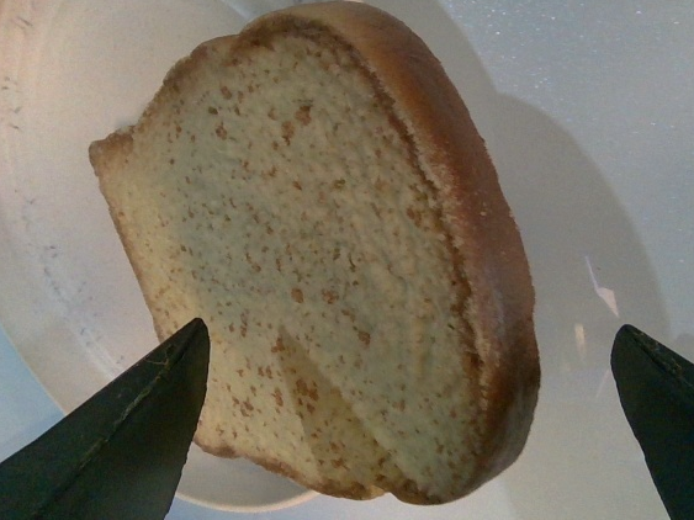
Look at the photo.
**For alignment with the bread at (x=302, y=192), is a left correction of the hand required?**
Yep

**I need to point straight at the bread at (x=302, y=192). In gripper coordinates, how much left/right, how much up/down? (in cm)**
Left: 2.1 centimetres, up: 2.7 centimetres

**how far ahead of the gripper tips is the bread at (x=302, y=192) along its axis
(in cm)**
1.4 centimetres

